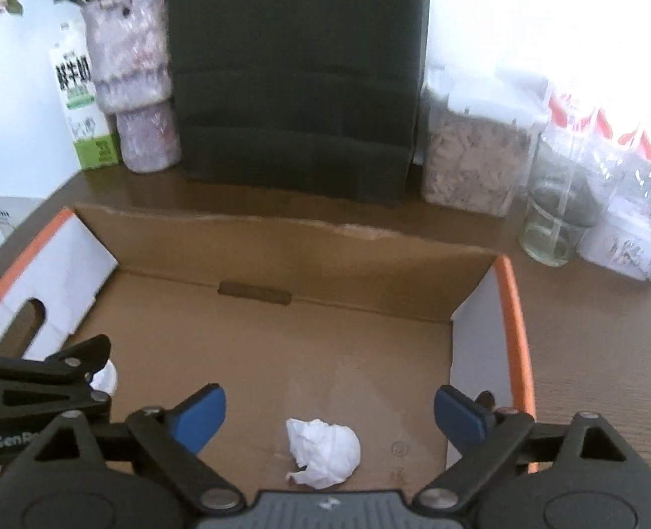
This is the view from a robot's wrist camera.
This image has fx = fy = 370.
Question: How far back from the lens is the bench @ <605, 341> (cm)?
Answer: approx. 24.0 cm

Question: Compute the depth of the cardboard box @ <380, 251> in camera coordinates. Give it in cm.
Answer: approx. 22.5 cm

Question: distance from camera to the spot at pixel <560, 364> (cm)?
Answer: approx. 22.7 cm

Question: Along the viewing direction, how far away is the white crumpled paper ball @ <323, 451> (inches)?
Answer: approx. 6.6 in

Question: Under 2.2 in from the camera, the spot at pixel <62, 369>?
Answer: no

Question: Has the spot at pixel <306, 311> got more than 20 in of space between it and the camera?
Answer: no

